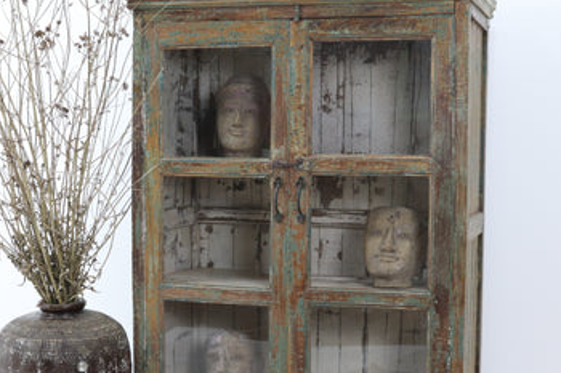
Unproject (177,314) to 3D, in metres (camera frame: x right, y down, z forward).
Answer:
(-0.32, 0.40, 3.28)

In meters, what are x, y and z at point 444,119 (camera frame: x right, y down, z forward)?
(0.46, -0.19, 3.01)

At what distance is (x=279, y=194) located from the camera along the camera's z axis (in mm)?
3144

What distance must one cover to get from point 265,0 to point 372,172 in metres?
0.59

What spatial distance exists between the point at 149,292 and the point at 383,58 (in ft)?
3.31

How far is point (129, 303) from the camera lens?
156 inches

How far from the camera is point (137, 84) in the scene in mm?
3237

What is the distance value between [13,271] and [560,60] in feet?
7.16

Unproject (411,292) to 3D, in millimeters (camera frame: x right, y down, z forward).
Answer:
(380, 308, 3074)

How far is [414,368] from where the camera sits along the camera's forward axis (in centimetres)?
309

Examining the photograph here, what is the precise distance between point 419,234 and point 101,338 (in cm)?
102

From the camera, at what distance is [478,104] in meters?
3.37

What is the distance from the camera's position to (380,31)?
3053 millimetres

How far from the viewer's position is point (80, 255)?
10.9 ft

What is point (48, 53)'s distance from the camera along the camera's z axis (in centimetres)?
382

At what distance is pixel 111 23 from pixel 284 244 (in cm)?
112

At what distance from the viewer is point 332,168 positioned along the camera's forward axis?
10.2ft

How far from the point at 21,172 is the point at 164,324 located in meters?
0.65
